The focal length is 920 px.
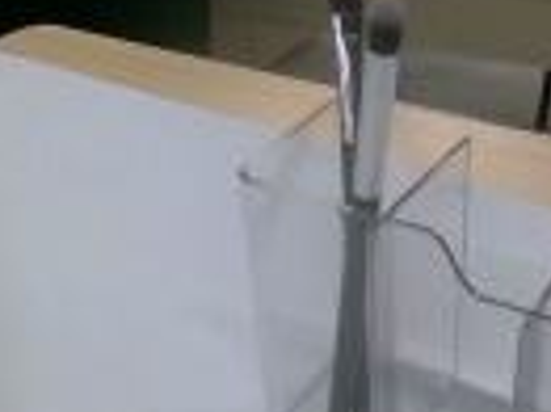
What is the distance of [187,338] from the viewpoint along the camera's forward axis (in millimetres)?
346

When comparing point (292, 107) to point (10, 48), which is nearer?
point (292, 107)

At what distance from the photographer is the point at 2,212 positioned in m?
0.438

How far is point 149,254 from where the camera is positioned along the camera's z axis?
39.8 centimetres

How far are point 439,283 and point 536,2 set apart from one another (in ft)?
4.541

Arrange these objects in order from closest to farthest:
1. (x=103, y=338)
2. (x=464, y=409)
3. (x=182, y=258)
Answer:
(x=464, y=409) < (x=103, y=338) < (x=182, y=258)

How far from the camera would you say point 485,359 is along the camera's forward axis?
0.758 ft

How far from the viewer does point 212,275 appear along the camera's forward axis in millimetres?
382

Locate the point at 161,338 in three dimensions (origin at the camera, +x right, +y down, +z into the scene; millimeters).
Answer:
(-44, 51, 348)

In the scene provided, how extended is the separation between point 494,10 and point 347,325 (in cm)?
140.1

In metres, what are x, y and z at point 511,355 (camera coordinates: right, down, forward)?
(0.058, 0.037, 0.227)

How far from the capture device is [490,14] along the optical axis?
156.8cm

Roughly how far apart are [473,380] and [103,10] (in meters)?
1.300

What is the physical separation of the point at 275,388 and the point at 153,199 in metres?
0.173

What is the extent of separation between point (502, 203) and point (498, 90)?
1.851 m

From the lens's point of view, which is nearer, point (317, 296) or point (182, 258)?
point (317, 296)

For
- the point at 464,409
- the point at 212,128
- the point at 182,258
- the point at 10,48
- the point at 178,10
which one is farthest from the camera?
the point at 178,10

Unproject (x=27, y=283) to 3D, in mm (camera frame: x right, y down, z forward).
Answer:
(-106, 33, 386)

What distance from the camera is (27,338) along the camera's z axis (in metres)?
0.354

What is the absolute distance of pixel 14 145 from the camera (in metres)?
0.500

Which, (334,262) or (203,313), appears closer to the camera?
(334,262)

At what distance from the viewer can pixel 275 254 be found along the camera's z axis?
0.257 meters

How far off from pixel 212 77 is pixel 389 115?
414 mm
